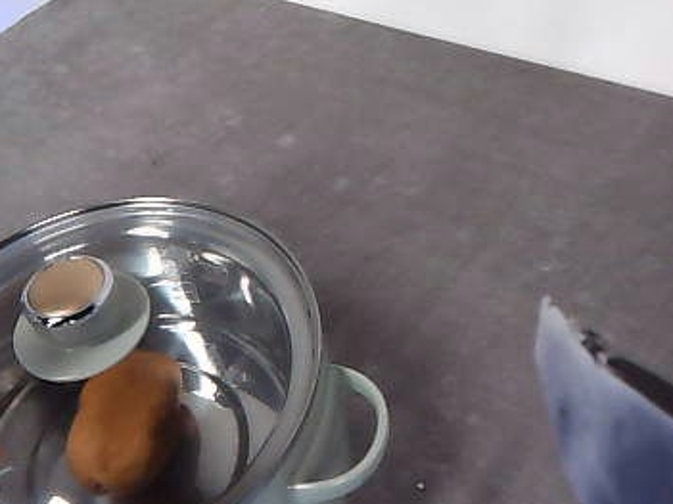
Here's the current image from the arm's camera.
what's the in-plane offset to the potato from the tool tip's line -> 7.1cm left, 22.2cm down
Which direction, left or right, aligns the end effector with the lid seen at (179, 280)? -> left
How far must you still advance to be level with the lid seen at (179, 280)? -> 36.5cm
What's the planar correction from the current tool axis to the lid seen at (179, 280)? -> 4.8cm left, 18.3cm down
